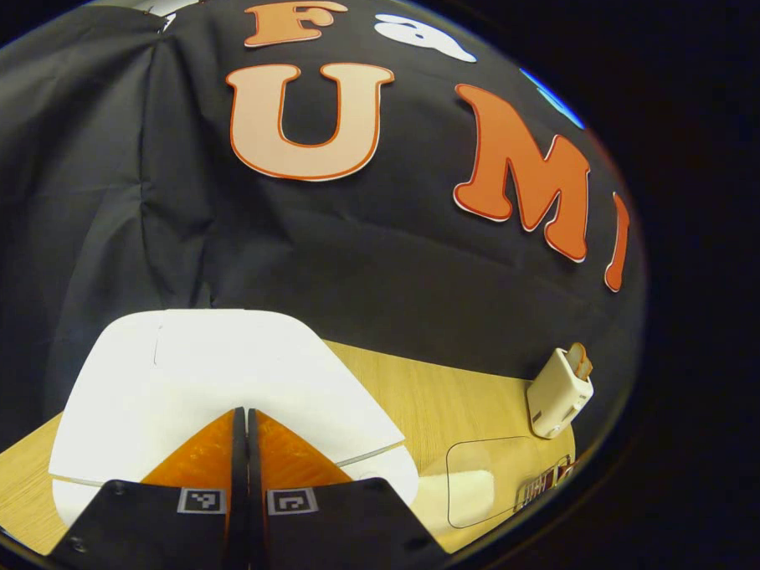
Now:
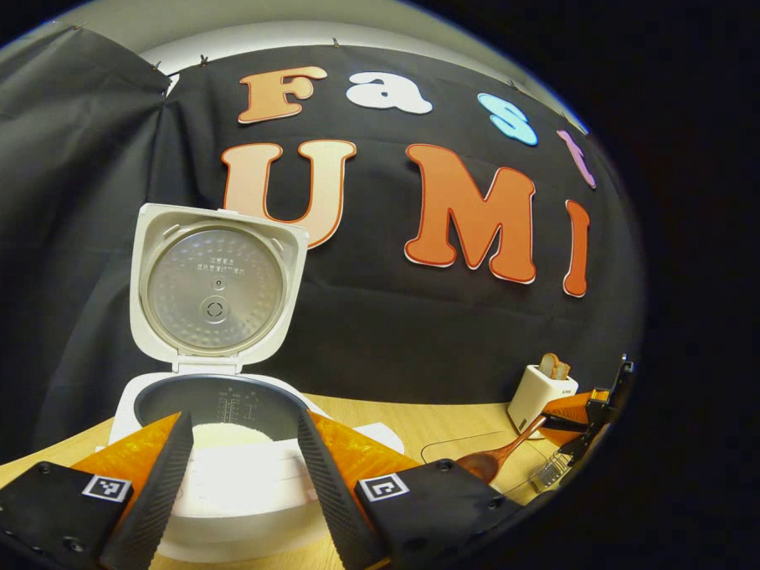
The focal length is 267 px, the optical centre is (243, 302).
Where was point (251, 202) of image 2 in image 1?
[263, 124]
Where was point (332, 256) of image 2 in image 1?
[365, 190]
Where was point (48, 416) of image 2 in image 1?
[55, 371]
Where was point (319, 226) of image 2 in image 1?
[349, 152]
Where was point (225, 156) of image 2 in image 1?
[231, 78]
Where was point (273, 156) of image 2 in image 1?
[289, 76]
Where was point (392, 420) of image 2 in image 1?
[413, 384]
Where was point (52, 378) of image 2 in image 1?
[55, 334]
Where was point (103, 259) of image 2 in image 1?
[96, 199]
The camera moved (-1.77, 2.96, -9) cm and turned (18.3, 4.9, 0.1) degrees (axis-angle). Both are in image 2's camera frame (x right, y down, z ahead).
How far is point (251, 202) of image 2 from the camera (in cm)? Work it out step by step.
In image 1: (263, 124)
Lens distortion: too large to triangulate
Depth ≈ 62.3 cm
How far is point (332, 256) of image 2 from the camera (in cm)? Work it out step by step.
In image 1: (365, 190)
Lens distortion: too large to triangulate
Depth ≈ 55.1 cm
